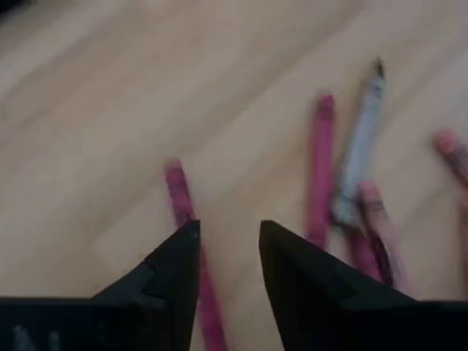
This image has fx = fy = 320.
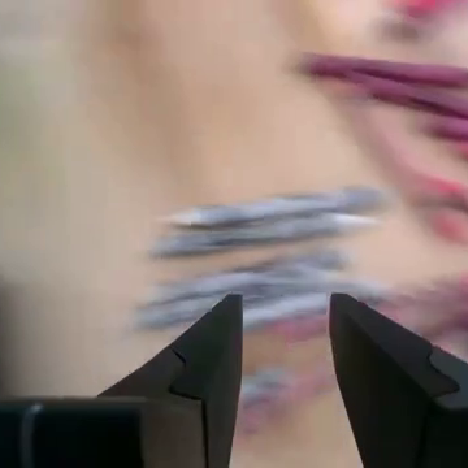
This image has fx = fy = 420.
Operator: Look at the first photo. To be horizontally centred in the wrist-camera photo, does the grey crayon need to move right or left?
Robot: Left
